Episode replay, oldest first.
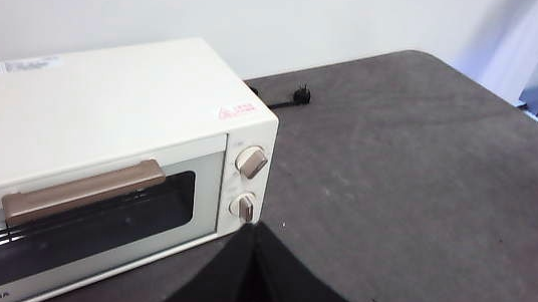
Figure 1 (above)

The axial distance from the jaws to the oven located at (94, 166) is 27 cm.
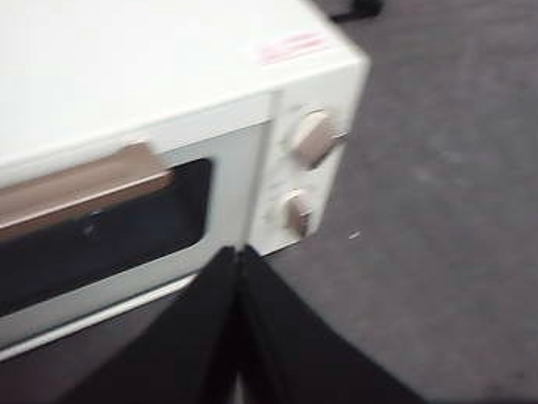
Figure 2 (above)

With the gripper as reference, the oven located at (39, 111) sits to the left.
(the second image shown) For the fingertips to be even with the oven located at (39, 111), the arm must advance 23 cm.
